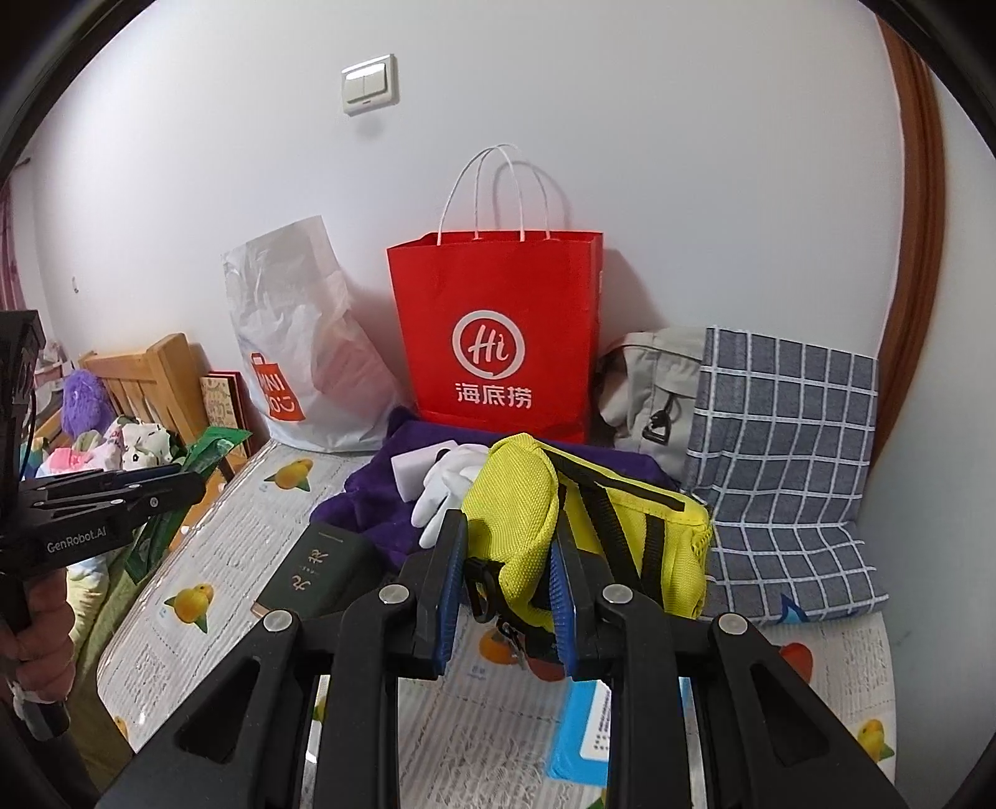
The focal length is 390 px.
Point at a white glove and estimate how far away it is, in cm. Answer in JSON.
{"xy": [451, 476], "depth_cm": 37.5}
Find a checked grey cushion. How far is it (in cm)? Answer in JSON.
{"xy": [783, 425], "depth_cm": 32.7}
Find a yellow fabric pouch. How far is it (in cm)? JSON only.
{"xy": [652, 534], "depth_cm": 11.9}
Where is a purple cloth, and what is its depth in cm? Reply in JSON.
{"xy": [371, 509], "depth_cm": 41.0}
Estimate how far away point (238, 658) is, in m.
0.048
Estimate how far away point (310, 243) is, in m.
0.350
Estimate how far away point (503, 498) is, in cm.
11.6
